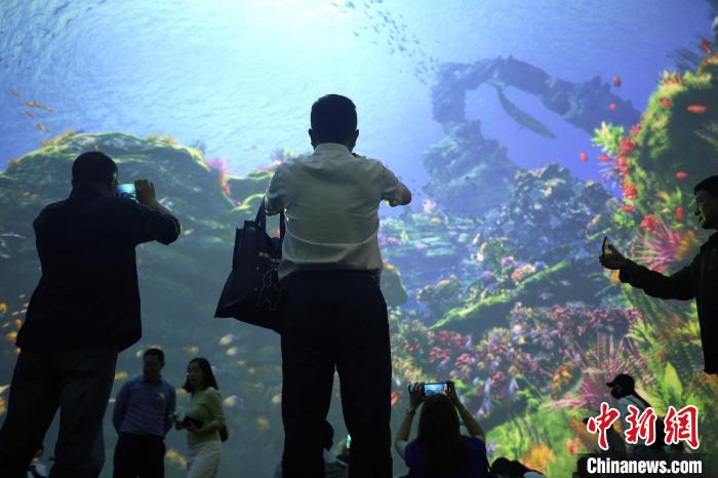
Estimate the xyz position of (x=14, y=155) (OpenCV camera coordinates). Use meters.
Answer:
(-35.22, -8.56, 48.62)

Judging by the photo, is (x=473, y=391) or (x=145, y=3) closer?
(x=473, y=391)

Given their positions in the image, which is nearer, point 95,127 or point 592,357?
point 592,357

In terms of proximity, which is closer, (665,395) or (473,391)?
(665,395)

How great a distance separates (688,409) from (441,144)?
3960 cm

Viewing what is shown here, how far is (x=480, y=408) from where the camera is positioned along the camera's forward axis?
557 inches

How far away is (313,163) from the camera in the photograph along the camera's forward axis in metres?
1.98

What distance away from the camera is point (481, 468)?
2.35 m

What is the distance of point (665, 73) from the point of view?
1156cm

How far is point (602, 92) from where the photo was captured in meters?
34.6

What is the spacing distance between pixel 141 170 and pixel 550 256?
1772 cm

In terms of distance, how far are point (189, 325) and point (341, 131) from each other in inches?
612

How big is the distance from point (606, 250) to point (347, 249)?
1449 mm

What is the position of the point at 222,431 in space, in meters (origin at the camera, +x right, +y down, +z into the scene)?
(-1.17, 1.64, 4.05)

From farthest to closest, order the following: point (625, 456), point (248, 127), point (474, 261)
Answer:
point (248, 127)
point (474, 261)
point (625, 456)

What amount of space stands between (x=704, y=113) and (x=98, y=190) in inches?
508

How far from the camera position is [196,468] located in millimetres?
3844

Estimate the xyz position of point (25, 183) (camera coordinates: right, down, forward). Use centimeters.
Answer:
(-1134, -190, 1614)

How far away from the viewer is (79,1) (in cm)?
3631

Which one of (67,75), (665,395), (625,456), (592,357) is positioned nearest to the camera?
(625,456)

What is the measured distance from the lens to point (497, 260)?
2197 centimetres

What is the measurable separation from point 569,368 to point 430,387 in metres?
12.8

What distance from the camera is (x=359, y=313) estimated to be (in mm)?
1667
